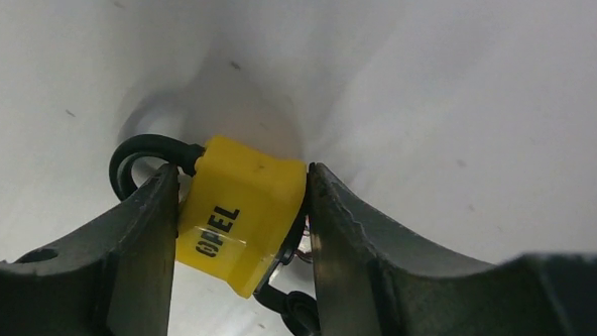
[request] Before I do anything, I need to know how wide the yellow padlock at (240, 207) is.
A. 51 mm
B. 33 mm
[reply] B. 33 mm
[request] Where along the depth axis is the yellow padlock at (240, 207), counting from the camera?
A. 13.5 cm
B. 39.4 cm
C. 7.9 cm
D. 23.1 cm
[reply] A. 13.5 cm
